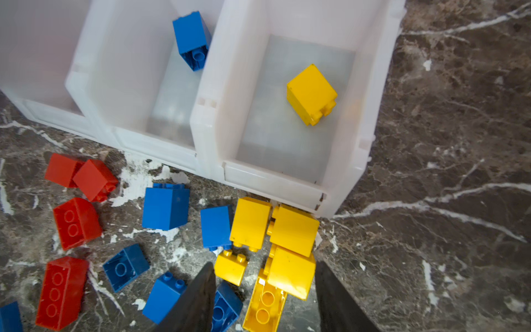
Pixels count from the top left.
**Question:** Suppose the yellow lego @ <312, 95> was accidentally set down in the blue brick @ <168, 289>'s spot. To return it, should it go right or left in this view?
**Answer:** right

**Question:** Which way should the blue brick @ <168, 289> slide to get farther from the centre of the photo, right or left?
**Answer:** left

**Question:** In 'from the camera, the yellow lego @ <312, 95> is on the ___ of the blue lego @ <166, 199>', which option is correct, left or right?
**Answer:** right

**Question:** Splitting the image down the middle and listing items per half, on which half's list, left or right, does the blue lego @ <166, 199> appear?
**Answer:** left

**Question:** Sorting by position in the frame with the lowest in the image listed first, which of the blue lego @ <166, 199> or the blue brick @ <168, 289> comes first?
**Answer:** the blue brick

